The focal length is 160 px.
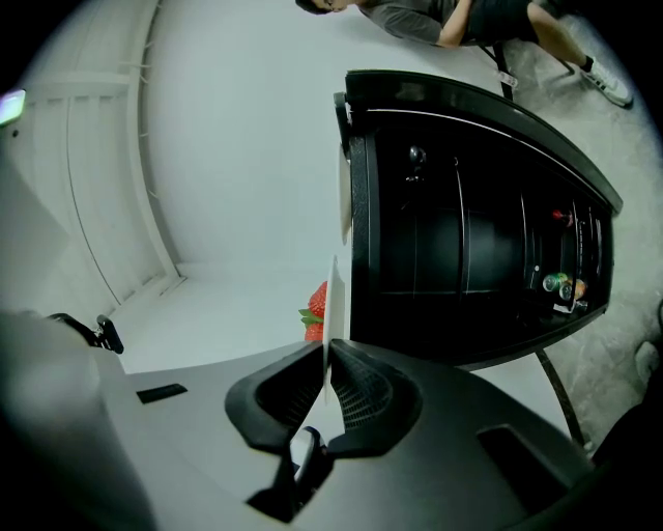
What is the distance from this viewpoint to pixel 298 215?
0.840 metres

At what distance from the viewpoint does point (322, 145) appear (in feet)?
2.147

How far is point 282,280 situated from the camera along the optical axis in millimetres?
1055

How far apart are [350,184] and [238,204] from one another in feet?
3.067

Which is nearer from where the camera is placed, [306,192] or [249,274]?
[306,192]

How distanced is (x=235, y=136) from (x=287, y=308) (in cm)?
104.1

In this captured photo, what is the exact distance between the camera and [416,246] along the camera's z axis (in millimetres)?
442

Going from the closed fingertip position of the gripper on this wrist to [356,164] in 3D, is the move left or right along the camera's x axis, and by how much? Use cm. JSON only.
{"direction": "right", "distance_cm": 3.9}

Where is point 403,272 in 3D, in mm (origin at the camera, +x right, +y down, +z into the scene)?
(223, 23, 462)

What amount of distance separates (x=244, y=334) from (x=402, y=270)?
2.618 feet

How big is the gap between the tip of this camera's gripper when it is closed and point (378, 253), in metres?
0.123

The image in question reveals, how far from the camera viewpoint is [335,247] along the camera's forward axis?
0.901 metres

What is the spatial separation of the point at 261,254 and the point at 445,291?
1025mm

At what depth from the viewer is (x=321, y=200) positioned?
0.788 meters

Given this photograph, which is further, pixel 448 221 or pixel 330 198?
pixel 330 198

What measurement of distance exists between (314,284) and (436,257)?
29.49 inches

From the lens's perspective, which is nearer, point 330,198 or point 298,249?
point 330,198

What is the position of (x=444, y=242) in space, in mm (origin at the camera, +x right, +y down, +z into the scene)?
(360, -73, 434)

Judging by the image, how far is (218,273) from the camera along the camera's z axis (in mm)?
1150

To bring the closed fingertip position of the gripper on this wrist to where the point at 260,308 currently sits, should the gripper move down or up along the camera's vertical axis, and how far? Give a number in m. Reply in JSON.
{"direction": "down", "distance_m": 0.211}

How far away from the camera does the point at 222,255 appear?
106.0 cm

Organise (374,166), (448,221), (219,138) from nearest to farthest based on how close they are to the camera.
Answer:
(374,166)
(448,221)
(219,138)

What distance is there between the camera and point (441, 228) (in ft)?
1.408

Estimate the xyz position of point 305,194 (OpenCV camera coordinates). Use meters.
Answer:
(-0.142, -0.373, 0.781)

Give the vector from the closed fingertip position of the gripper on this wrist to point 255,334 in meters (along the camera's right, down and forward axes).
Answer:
(-0.386, 0.304, 0.612)

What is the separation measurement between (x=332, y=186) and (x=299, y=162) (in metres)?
0.207

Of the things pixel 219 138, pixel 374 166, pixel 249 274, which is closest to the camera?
pixel 374 166
